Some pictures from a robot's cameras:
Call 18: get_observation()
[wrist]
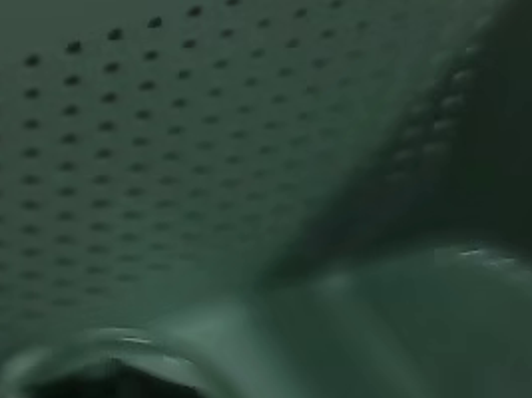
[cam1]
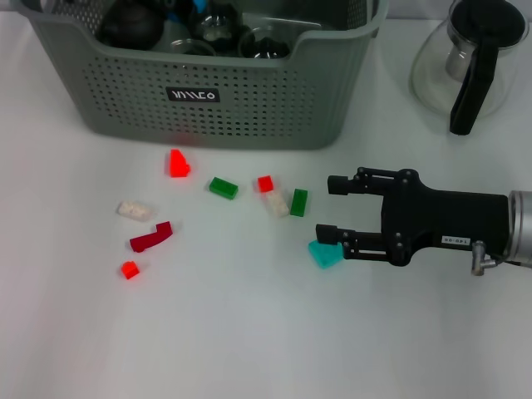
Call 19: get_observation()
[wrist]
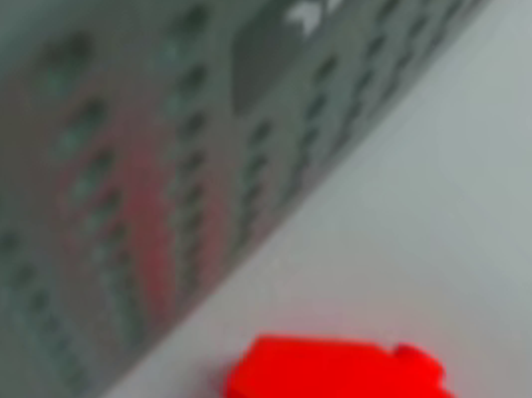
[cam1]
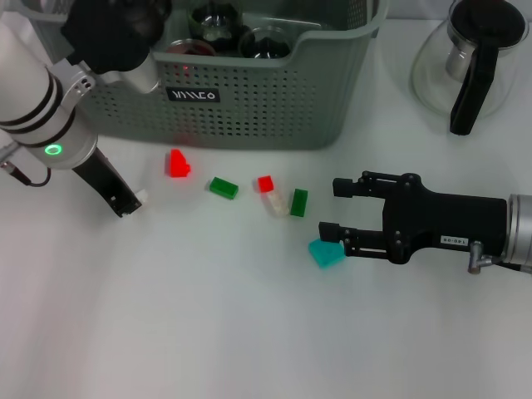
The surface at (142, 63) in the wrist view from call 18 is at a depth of 27.9 cm.
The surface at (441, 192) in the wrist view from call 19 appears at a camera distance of 21.6 cm.
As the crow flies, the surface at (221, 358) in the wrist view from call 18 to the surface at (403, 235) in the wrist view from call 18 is 7.6 cm.
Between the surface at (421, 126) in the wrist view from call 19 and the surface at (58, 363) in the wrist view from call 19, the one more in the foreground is the surface at (58, 363) in the wrist view from call 19.
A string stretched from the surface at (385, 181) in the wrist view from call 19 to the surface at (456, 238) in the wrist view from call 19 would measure 1.6 cm.
